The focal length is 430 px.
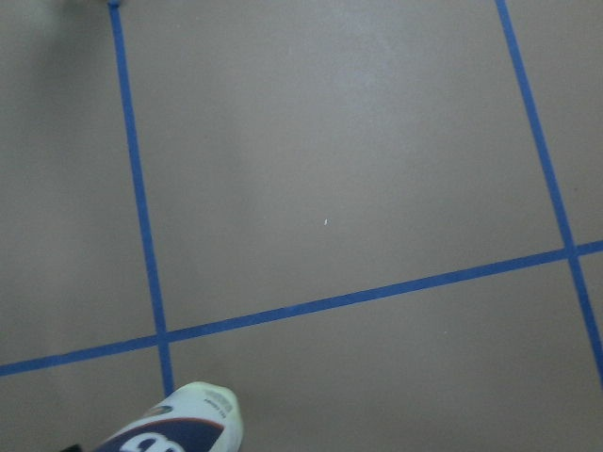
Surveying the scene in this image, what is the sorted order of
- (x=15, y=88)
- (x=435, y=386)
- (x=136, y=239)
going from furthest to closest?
(x=15, y=88)
(x=136, y=239)
(x=435, y=386)

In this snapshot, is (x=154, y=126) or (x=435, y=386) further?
(x=154, y=126)

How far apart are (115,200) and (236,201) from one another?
0.403ft

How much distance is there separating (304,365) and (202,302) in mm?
114

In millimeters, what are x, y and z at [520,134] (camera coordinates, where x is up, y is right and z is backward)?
(89, 217, -430)

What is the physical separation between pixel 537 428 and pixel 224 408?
0.915 ft

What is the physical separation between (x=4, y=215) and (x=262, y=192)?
26.3 cm

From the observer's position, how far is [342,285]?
41.5 cm

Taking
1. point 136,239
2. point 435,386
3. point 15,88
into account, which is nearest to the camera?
point 435,386

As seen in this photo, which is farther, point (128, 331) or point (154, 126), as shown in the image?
point (154, 126)

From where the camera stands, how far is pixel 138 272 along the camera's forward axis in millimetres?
424

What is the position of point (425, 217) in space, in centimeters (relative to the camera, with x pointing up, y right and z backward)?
(0.7, 12.0, -42.2)

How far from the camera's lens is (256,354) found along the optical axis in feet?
1.340

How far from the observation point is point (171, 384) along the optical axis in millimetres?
407

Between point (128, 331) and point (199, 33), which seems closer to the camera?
point (128, 331)

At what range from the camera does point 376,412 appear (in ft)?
1.301

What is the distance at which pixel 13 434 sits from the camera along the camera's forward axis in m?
0.406

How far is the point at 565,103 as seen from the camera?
43.3cm

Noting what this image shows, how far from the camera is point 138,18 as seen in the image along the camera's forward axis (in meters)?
0.465

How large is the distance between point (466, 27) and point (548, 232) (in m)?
0.224

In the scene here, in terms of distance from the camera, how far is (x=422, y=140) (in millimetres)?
433

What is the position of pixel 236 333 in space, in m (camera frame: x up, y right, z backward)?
(-0.104, -0.062, -0.412)

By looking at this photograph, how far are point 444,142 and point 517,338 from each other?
0.198 m
